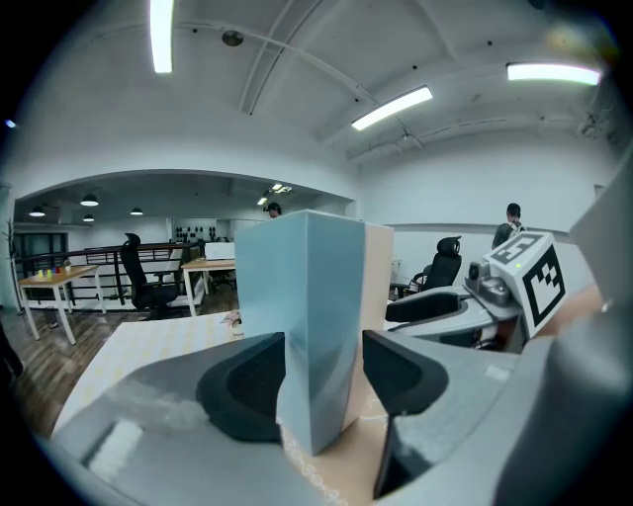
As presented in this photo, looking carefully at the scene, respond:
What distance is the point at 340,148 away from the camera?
3.027 metres

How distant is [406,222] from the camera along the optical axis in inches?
105.68

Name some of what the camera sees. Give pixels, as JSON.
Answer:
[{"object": "tall pale blue flat box", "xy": [296, 295]}]

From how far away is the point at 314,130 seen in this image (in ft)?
8.484

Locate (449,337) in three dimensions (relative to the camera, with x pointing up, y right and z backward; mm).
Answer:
(-65, 103, -91)

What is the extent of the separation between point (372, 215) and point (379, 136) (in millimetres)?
1729

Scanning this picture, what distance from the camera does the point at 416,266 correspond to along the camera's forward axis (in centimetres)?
263.3

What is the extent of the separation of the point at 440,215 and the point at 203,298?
436.3 centimetres

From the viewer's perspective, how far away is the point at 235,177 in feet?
6.899

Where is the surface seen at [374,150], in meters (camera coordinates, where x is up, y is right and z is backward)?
(2.288, 1.094, -2.666)

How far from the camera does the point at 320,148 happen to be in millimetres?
2764

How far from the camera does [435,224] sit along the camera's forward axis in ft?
7.536

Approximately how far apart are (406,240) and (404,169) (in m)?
1.470

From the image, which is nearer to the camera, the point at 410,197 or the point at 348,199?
the point at 410,197

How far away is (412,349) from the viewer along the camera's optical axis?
0.206ft

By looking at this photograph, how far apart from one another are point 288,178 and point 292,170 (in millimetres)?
187

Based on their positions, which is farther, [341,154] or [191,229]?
[191,229]

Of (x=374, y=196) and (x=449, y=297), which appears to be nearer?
(x=449, y=297)
